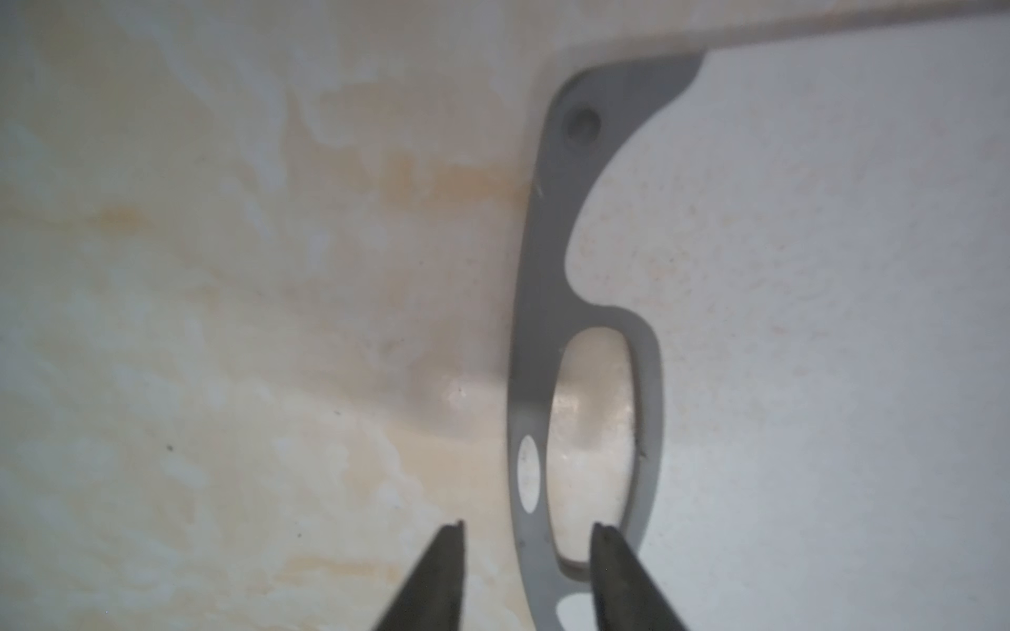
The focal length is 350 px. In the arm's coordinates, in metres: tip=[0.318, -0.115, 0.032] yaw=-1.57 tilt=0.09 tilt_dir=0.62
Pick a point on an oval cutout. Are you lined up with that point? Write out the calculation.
Oval cutout: at (591, 435)
Spot straight below the gripper: (514, 473)
Gap right in the picture ≈ 0.023 m
Gap up in the picture ≈ 0.016 m
Picture right, in the arm's axes = (cos(yaw), sin(yaw)) = (cos(-1.57), sin(-1.57)) = (0.001, -1.000)
Picture up, in the arm's axes = (-sin(yaw), cos(yaw)) = (1.000, 0.001)
Move = gap right × picture right + gap up × picture up = 0.023 × (0.001, -1.000) + 0.016 × (1.000, 0.001) = (0.016, -0.023) m
Target = tip + move = (0.318, -0.115) + (0.016, -0.023) = (0.334, -0.138) m
Distance to move = √(0.016² + (-0.023)²) = 0.028 m
Lined up (within 0.02 m)? 0.028 ≥ 0.02, so no
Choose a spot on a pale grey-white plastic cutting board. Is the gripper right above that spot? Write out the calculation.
Pale grey-white plastic cutting board: at (794, 220)
Spot straight below the gripper: (514, 473)
Gap right in the picture ≈ 0.061 m
Gap up in the picture ≈ 0.073 m
Picture right, in the arm's axes = (cos(yaw), sin(yaw)) = (cos(-1.57), sin(-1.57)) = (0.001, -1.000)
Picture up, in the arm's axes = (-sin(yaw), cos(yaw)) = (1.000, 0.001)
Move = gap right × picture right + gap up × picture up = 0.061 × (0.001, -1.000) + 0.073 × (1.000, 0.001) = (0.073, -0.061) m
Target = tip + move = (0.318, -0.115) + (0.073, -0.061) = (0.391, -0.176) m
Distance to move = √(0.073² + (-0.061)²) = 0.095 m
Lined up (within 0.02 m)? 0.095 ≥ 0.02, so no
